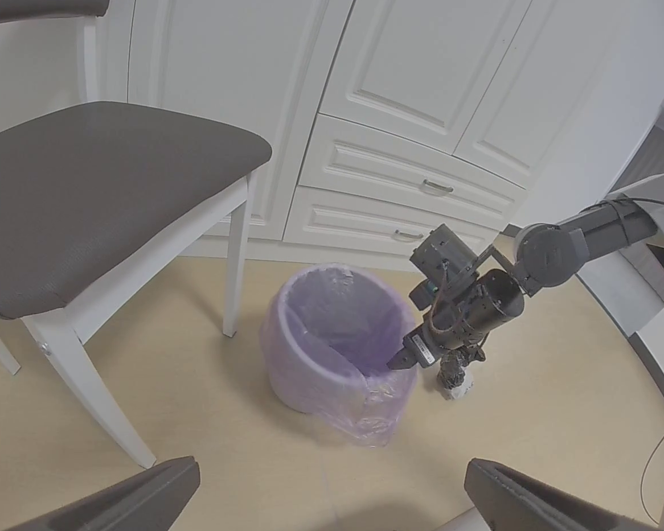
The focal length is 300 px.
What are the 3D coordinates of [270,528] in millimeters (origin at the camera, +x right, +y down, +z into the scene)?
(-104, 429, 361)

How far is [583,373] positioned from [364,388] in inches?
49.65

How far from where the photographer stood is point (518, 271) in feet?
0.90

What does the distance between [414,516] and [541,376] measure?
30.14 inches

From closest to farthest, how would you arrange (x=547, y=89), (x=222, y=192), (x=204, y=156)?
(x=204, y=156), (x=222, y=192), (x=547, y=89)

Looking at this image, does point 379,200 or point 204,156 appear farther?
point 379,200

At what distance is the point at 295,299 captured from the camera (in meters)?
0.50

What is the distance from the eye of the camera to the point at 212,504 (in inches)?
14.39

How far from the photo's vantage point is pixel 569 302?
151.6 cm

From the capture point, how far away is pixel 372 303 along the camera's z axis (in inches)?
21.80

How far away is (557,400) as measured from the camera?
81.7cm

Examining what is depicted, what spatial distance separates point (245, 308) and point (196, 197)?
0.51m

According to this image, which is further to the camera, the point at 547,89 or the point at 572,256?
the point at 547,89

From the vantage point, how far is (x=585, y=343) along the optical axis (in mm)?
1211

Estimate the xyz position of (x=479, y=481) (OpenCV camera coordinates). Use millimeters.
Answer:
(46, 64, 69)

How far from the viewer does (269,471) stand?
1.442 ft

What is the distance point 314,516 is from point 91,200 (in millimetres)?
553

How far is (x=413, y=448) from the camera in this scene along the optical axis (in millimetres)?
556

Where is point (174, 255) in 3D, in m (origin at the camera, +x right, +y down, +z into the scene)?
(-0.170, -0.015, 0.300)

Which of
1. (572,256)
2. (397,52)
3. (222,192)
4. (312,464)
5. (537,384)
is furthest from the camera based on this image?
(537,384)

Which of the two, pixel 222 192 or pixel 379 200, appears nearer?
pixel 222 192

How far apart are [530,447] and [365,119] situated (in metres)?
0.97

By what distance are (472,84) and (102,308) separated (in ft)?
2.84
